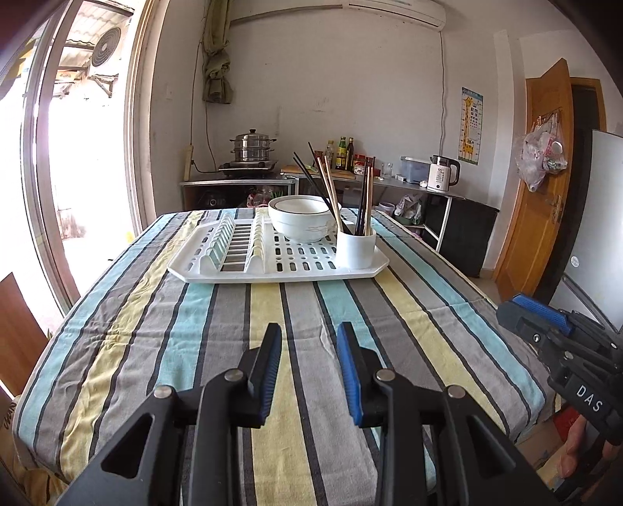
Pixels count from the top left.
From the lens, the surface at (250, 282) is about 0.36 metres away.
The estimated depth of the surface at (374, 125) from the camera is 1.50 metres.
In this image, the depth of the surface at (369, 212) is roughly 0.41 metres.
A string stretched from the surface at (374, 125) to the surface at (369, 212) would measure 1.50 metres.
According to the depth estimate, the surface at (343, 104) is 1.45 metres from the camera.
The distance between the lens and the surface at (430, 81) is 1.27 metres.
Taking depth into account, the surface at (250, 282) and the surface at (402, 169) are 1.64 metres apart.
